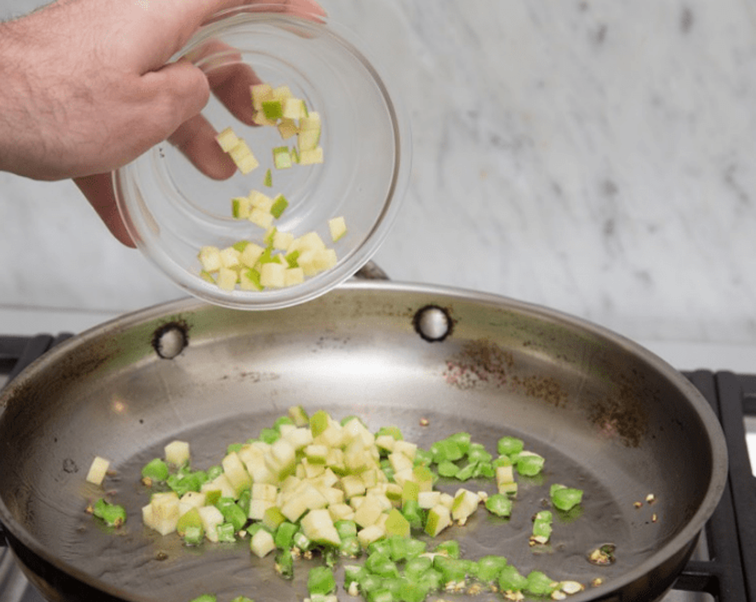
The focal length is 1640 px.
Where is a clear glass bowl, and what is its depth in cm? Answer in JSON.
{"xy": [311, 189], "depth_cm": 69.2}
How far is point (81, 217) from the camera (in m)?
0.848
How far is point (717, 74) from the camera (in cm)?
78.0
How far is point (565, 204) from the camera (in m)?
0.814
